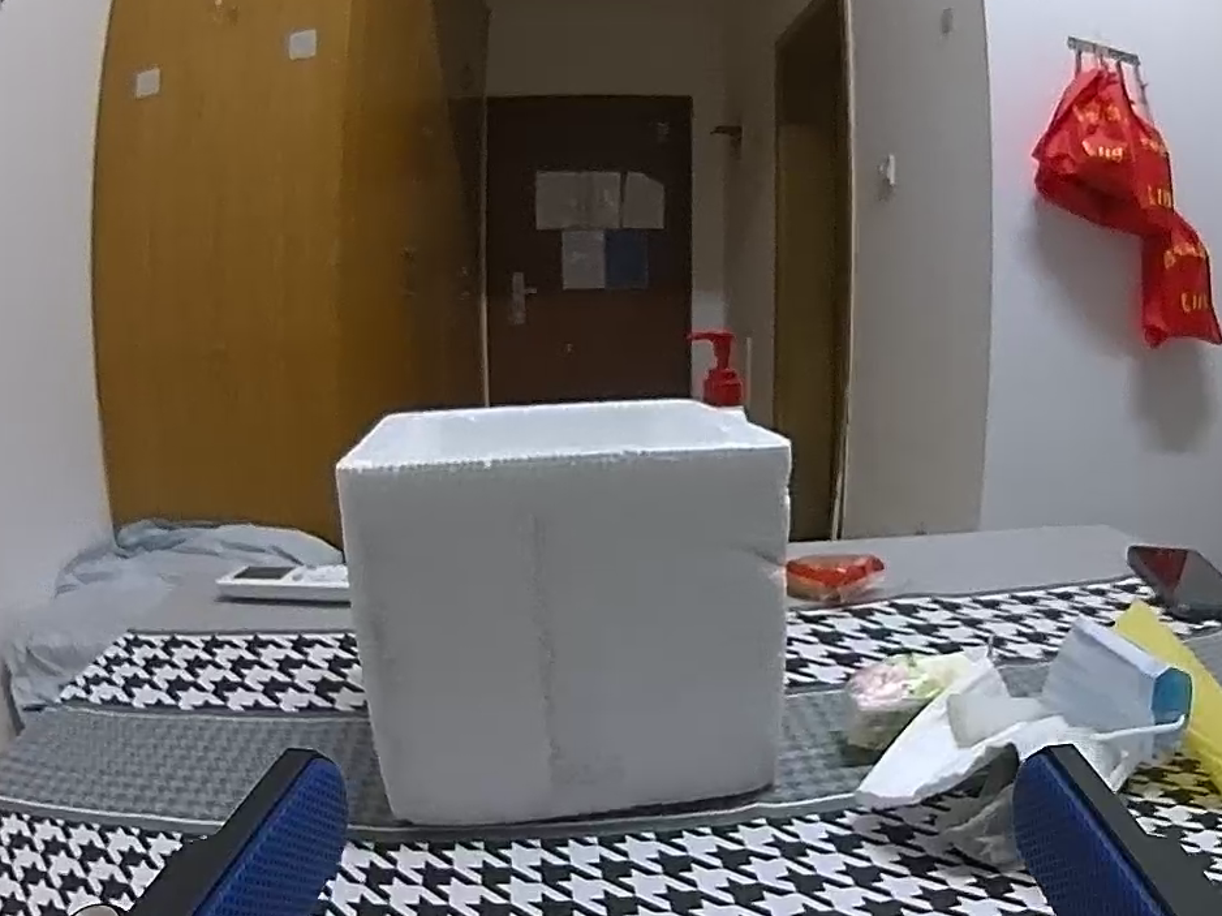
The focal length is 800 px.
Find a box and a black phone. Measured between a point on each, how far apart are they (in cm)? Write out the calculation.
Box: pixel (567, 577), depth: about 30.8 cm
Black phone: pixel (1182, 577), depth: about 59.0 cm
Difference in the image plane: about 47.6 cm
Depth difference = 59.0 - 30.8 = 28.2 cm
Distance = sqrt(difference in the image plane^2 + depth difference^2) = sqrt(47.6^2 + 28.2^2) = 55.3 cm
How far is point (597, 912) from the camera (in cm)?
28.0
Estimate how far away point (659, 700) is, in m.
0.332
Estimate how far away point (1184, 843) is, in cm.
28.9
